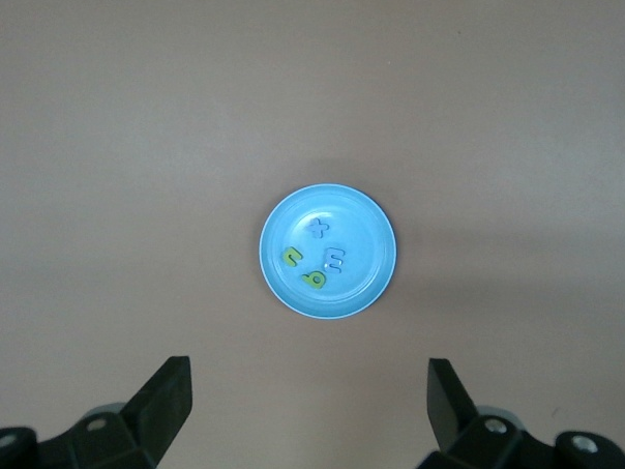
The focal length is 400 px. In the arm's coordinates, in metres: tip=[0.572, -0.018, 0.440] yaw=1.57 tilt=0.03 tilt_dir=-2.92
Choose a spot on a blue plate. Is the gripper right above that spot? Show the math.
Blue plate: pixel (327, 240)
Going straight down, the gripper lands at: (329, 252)
Error right in the image ~ -0.004 m
Error up in the image ~ 0.017 m
Image right, in the arm's axes = (cos(yaw), sin(yaw)) = (cos(1.57), sin(1.57)) = (0.001, 1.000)
Image up, in the arm's axes = (-sin(yaw), cos(yaw)) = (-1.000, 0.001)
Move = error right * image right + error up * image up = -0.004 * (0.001, 1.000) + 0.017 * (-1.000, 0.001) = (-0.017, -0.004) m
New position = tip + move = (0.572, -0.018) + (-0.017, -0.004) = (0.555, -0.022) m
Length of the move = sqrt((-0.017)**2 + (-0.004)**2) = 0.017 m
Lined up (within 0.02 m)? 0.017 < 0.02, so yes
